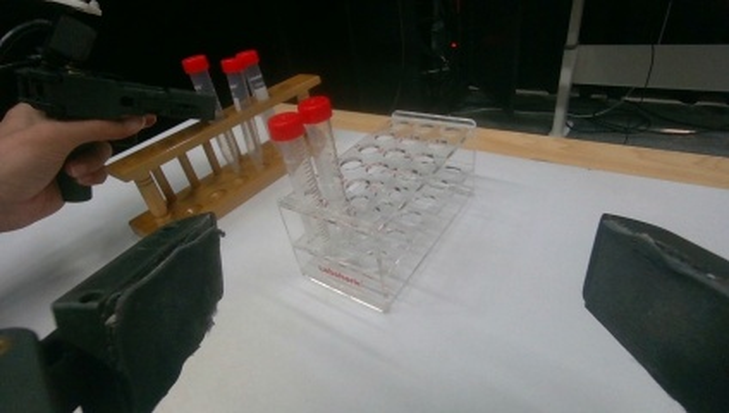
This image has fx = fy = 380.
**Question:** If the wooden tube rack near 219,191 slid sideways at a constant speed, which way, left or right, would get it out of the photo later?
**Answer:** Right

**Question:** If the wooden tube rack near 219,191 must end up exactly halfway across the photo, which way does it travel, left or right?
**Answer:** Right

